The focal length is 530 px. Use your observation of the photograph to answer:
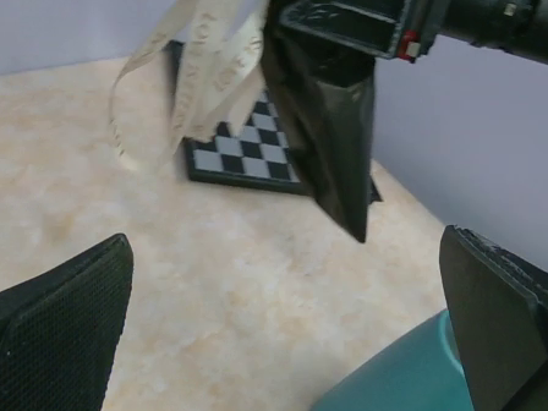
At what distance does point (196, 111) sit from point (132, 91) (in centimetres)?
46.2

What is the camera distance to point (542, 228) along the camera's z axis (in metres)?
0.86

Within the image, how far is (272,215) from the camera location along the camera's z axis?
734 millimetres

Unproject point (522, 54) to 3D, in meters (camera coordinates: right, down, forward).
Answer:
(0.169, -0.102, 0.346)

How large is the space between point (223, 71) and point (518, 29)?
0.20 metres

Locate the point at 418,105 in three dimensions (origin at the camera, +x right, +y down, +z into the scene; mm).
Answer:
(257, -177, 919)

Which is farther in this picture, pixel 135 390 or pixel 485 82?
pixel 485 82

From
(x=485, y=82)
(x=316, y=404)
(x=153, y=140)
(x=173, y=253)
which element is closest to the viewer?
(x=316, y=404)

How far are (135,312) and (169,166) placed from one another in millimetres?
227

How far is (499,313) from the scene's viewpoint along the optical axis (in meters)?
0.11

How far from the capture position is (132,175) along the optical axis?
26.78 inches

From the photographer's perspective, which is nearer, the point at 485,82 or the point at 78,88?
the point at 78,88

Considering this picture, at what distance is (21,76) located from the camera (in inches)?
28.12

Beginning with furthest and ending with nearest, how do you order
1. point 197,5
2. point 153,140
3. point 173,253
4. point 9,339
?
point 153,140 → point 173,253 → point 197,5 → point 9,339

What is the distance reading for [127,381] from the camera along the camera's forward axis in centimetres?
50.9

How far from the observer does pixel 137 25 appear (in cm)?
80.8

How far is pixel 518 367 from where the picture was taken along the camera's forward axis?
0.10m

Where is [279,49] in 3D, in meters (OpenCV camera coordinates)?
(0.004, -0.111, 0.372)

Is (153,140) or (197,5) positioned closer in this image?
(197,5)

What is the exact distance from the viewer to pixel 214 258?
64.7cm

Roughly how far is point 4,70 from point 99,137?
0.513ft

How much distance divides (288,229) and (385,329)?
0.601ft

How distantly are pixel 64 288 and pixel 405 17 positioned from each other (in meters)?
0.29
